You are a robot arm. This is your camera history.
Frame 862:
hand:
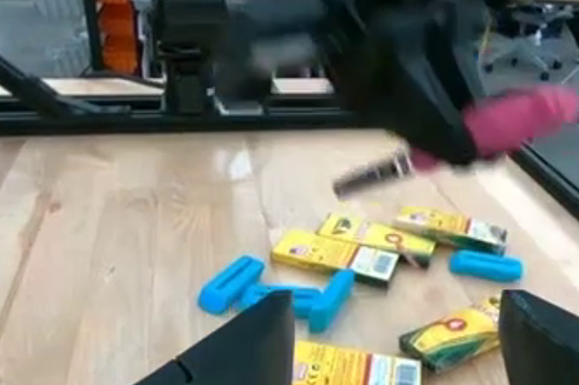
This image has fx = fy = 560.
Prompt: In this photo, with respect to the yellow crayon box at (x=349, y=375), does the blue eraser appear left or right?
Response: Left.

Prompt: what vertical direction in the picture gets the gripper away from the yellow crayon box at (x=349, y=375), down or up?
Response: Up.

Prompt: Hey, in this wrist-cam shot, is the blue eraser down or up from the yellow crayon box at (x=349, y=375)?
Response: Up.

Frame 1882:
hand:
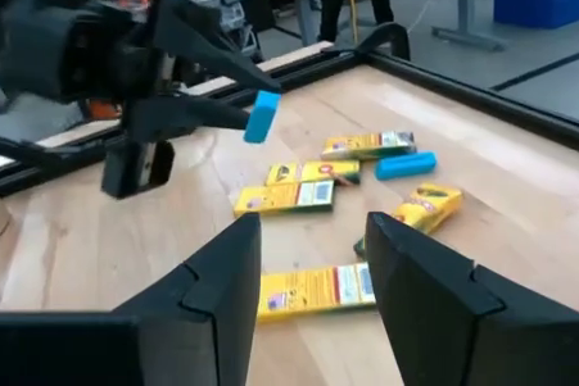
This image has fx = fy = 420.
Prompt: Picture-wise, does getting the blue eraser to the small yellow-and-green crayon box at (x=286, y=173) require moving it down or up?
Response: Down.

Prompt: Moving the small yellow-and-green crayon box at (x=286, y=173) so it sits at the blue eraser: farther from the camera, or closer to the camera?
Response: Closer.

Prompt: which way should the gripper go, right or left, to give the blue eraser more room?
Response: Right.

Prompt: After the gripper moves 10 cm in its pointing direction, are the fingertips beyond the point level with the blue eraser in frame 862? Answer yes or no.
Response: No.

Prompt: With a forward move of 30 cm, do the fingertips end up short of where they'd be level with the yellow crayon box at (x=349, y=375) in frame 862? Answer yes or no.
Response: No.

